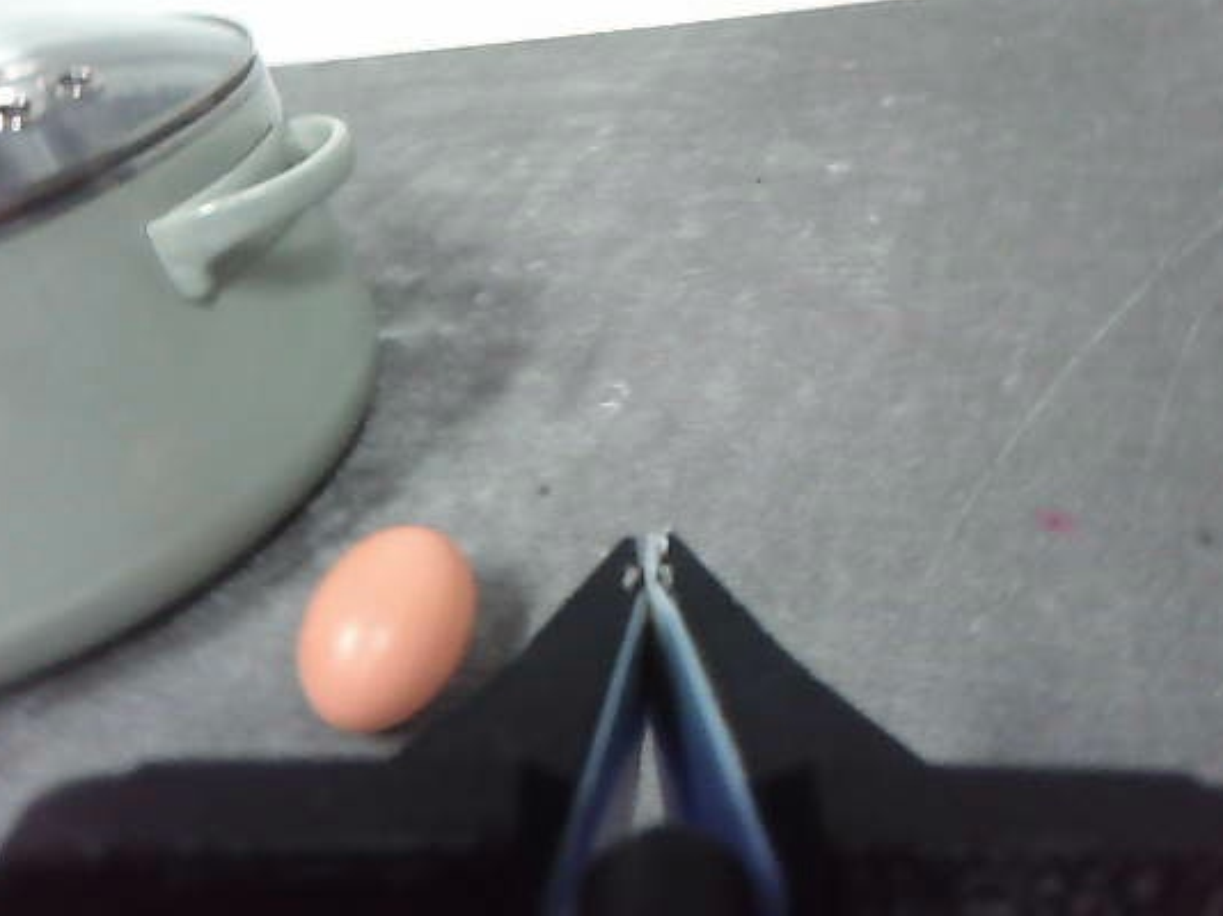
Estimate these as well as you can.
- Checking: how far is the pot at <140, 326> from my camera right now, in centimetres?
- 28.3 centimetres.
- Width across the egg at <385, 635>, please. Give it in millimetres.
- 55 millimetres.
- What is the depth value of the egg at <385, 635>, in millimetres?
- 264 millimetres.
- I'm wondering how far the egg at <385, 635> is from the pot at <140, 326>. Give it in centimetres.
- 10.9 centimetres.
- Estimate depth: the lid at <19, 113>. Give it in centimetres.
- 39.8 centimetres.
